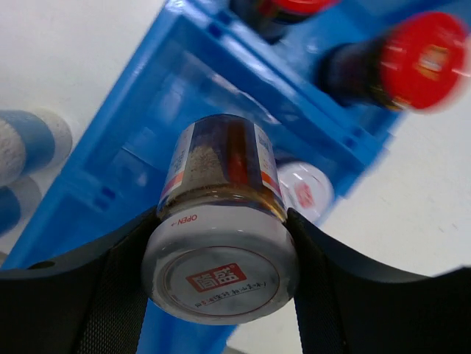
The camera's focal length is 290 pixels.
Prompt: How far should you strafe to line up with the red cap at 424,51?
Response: 13.2 centimeters right.

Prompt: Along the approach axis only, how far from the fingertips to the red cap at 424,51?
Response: 10.7 centimeters.

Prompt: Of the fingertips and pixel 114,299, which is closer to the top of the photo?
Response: The fingertips.

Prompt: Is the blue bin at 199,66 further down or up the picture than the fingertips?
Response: Up.

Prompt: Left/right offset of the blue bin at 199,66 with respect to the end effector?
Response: 3.3 centimeters left.

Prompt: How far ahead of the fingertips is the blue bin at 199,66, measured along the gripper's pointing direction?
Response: 19.9 centimeters.

